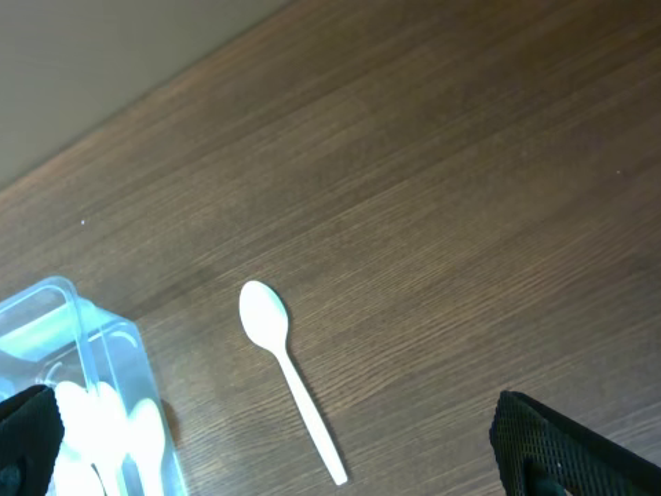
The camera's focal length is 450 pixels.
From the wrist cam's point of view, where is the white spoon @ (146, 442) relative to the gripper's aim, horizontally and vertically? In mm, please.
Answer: 103 millimeters left, 216 millimeters down
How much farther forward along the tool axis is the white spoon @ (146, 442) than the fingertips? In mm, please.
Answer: 183 millimeters
